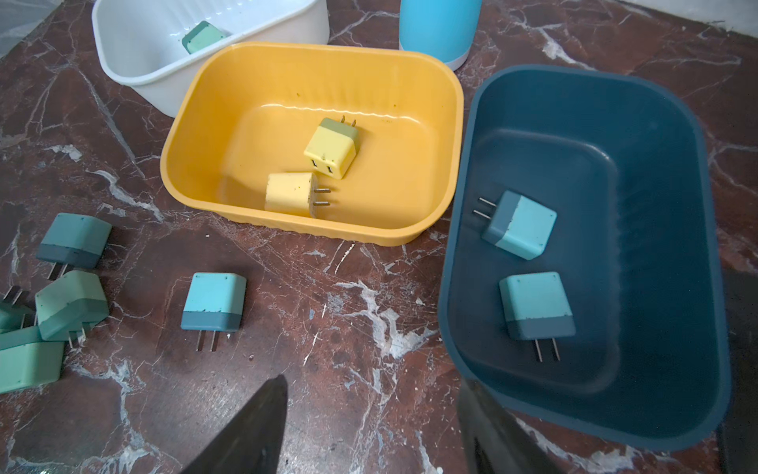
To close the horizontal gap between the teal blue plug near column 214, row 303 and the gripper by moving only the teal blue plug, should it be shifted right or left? right
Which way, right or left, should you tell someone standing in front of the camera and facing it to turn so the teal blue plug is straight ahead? right
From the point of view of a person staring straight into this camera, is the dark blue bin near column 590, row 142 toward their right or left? left
